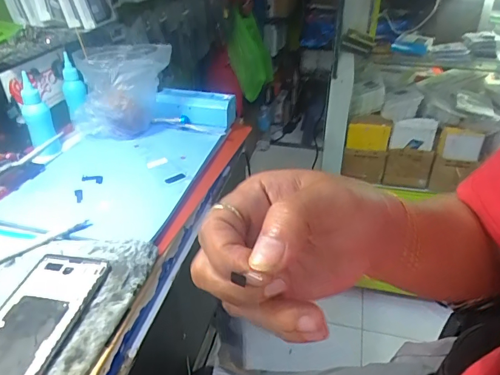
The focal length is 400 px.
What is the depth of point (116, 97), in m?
0.563
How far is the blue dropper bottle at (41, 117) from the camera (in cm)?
56.4
